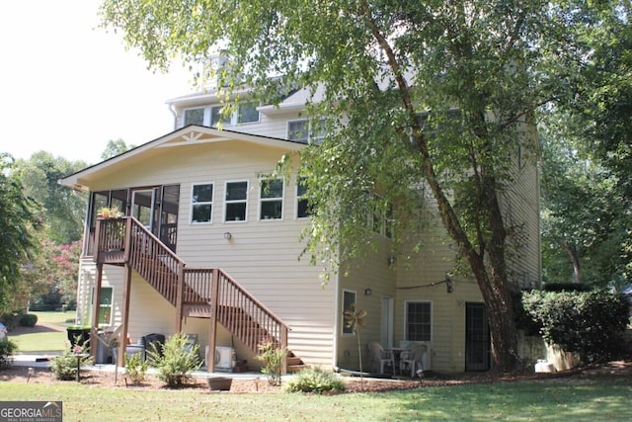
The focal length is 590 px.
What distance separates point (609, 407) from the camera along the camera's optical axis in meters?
8.81

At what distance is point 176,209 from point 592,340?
1219 cm

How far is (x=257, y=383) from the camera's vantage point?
12.1 meters

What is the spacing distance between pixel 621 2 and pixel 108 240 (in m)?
14.3

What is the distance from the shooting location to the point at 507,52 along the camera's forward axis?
1180 cm

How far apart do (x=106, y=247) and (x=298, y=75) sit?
7.58 meters

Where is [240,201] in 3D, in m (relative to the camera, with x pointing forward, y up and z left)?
(16.28, 0.27, 2.09)

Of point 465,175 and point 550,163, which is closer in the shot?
point 465,175

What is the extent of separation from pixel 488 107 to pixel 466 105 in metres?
0.73

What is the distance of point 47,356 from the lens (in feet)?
58.5

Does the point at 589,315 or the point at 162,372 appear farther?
the point at 589,315

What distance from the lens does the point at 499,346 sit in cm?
1356

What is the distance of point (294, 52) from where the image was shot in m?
11.8

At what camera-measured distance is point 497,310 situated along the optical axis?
1361 centimetres

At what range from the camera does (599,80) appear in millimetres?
12211

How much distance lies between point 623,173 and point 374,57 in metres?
6.54

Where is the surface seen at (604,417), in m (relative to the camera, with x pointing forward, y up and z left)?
(8.05, -2.82, -3.94)

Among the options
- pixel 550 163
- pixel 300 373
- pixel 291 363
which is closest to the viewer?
pixel 300 373

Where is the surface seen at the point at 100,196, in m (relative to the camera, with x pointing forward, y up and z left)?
(18.83, 0.47, 6.89)

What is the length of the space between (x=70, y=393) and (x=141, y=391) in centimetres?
126

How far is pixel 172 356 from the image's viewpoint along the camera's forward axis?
12.0 metres

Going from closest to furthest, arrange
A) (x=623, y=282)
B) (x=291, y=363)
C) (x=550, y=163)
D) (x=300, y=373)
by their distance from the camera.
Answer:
(x=300, y=373) → (x=291, y=363) → (x=623, y=282) → (x=550, y=163)

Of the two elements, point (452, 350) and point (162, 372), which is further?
point (452, 350)
